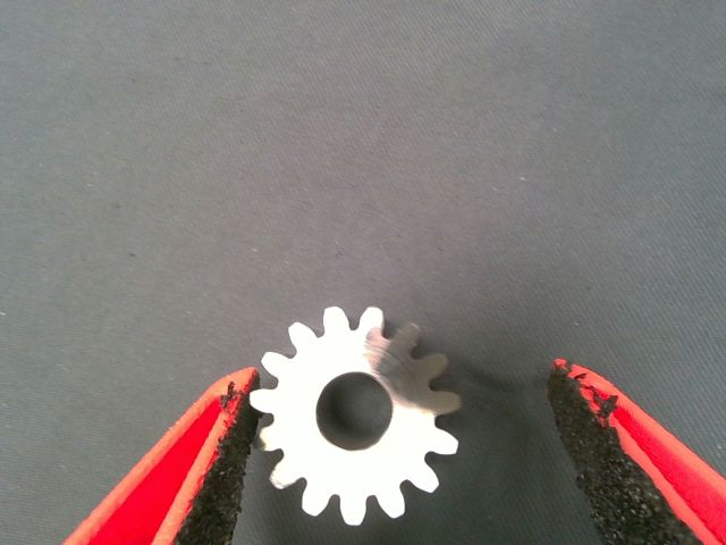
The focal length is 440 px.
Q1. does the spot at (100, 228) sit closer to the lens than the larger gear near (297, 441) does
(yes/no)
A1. no

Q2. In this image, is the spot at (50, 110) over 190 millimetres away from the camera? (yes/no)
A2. no

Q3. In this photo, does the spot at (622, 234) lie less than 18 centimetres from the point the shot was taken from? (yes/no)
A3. yes

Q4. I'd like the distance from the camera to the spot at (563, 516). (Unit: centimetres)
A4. 10.2

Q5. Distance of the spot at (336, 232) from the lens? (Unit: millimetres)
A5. 118

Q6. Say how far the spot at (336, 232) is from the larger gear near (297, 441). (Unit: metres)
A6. 0.056

